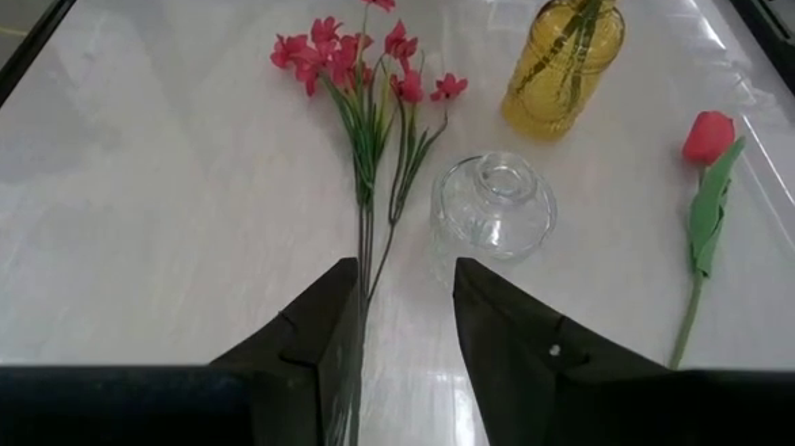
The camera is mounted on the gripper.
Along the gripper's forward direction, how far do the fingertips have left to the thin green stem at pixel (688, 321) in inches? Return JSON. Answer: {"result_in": 5.8}
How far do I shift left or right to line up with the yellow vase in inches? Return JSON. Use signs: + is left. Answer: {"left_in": -5.3}
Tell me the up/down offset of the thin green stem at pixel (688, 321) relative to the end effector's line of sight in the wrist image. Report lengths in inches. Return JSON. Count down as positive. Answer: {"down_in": 4.7}
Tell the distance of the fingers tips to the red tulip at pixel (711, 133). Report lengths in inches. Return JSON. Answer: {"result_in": 14.4}
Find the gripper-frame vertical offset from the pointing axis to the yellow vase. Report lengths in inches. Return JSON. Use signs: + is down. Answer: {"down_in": -2.6}
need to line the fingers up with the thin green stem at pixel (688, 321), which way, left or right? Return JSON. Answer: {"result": "right"}
